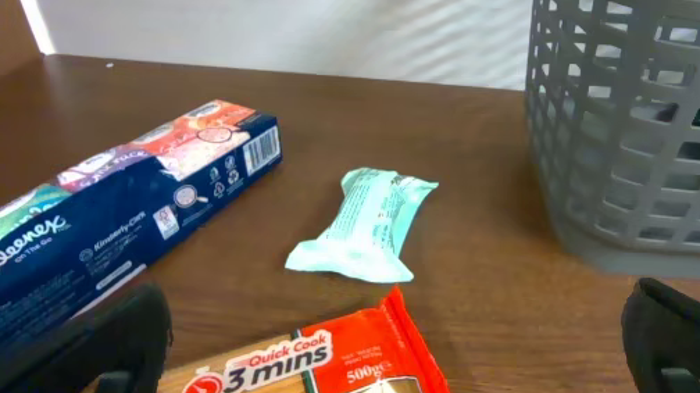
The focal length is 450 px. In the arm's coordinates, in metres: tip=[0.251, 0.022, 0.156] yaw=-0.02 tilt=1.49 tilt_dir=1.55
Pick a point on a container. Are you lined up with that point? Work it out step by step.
Container: pixel (696, 92)
Spot straight below the gripper: below the picture
Gap right in the picture ≈ 0.150 m
Gap up in the picture ≈ 0.149 m
Picture right, in the arm's axes = (cos(yaw), sin(yaw)) = (cos(-0.02), sin(-0.02)) = (1.000, -0.020)
Picture up, in the arm's axes = (-sin(yaw), cos(yaw)) = (0.020, 1.000)
Move = gap right · picture right + gap up · picture up = 0.150 · (1.000, -0.020) + 0.149 · (0.020, 1.000) = (0.153, 0.146) m
Target = tip + move = (0.251, 0.022) + (0.153, 0.146) = (0.404, 0.168) m
Length of the move = √(0.153² + 0.146²) = 0.211 m
Lined up (within 0.02 m)? 0.211 ≥ 0.02, so no
